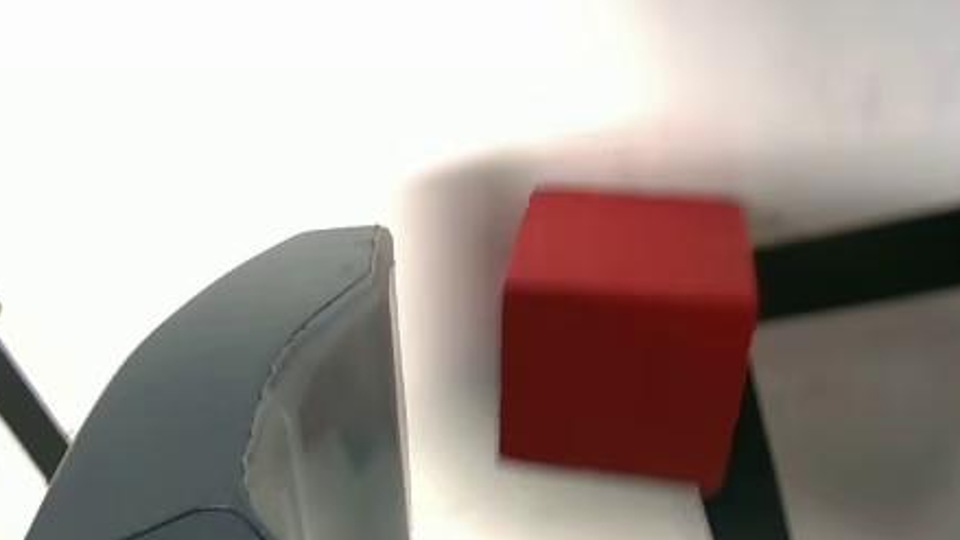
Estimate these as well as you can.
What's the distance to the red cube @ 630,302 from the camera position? About 5.3 in.
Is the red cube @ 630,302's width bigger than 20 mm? yes
